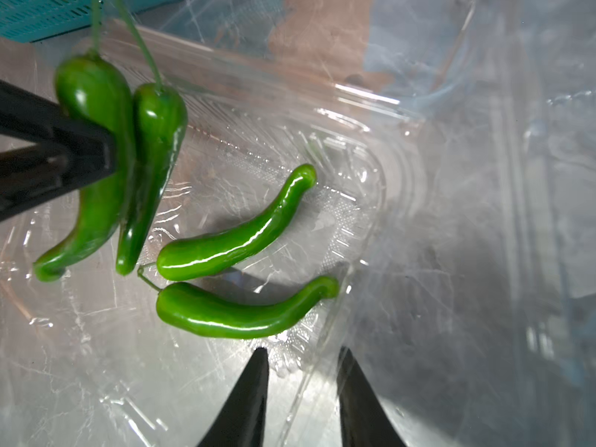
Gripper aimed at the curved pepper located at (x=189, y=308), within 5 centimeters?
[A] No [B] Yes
A
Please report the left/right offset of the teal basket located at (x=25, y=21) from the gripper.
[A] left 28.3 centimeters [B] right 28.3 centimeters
A
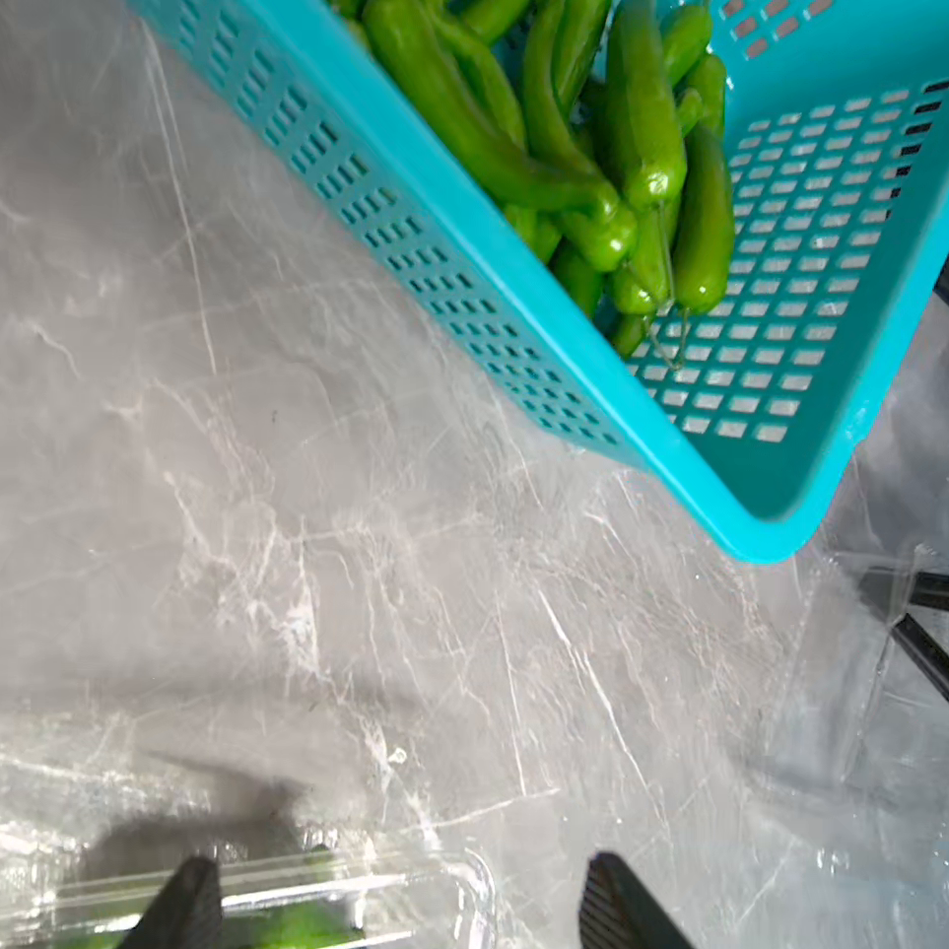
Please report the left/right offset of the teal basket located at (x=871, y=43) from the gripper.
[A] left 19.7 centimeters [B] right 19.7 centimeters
B
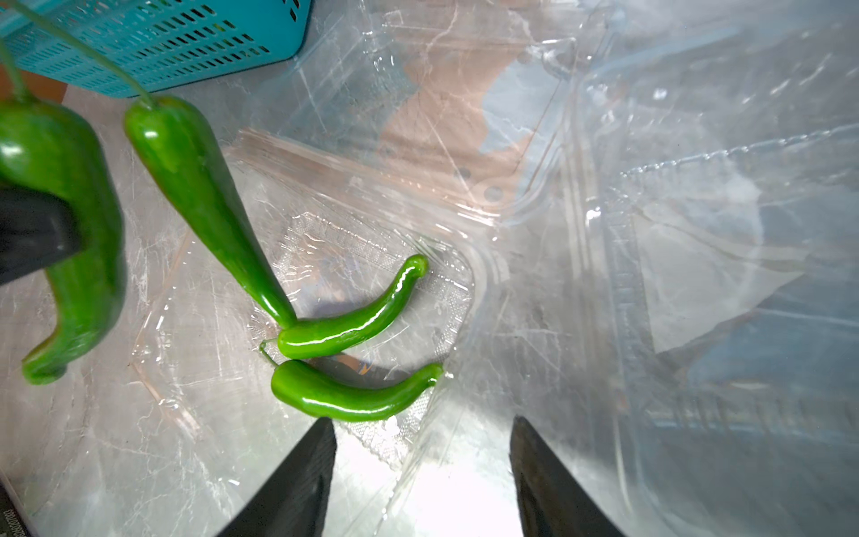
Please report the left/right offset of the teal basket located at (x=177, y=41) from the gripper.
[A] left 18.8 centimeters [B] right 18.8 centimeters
A
